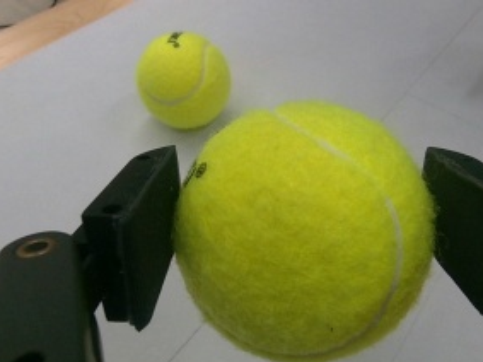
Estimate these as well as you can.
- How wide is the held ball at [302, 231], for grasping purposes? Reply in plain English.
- For the held ball at [302, 231], the width is 66 mm.
